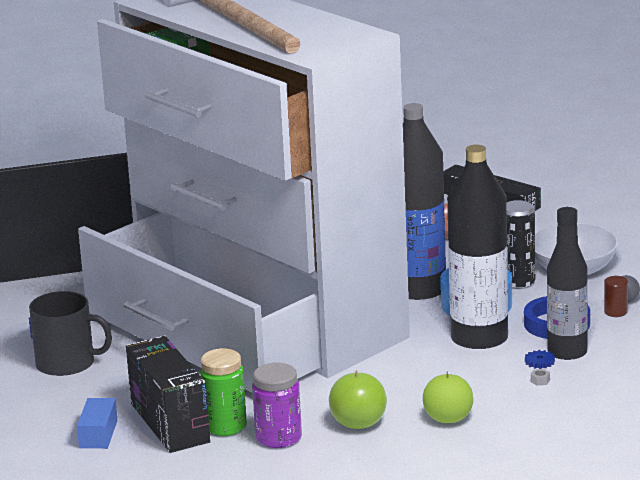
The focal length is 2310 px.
[request] How far is the jar seen at (276, 405) from me, looking through this camera? A rough figure will do. Answer in a sentence.
[reply] The jar seen at (276, 405) appears at a camera distance of 3.2 m.
[request] What depth does the camera see the point at (136, 405) at? A rough figure will do. Answer in a sentence.
[reply] The distance from the camera to the point at (136, 405) is 3.4 m.
[request] How far back from the lens is the bottle seen at (423, 206)? A rough figure will do. Answer in a sentence.
[reply] The bottle seen at (423, 206) sits 3.6 m from the camera.
[request] How far away does the laptop seen at (58, 212) sit from the point where this was shot? A rough figure will do. Answer in a sentence.
[reply] The depth of the laptop seen at (58, 212) is 3.7 m.
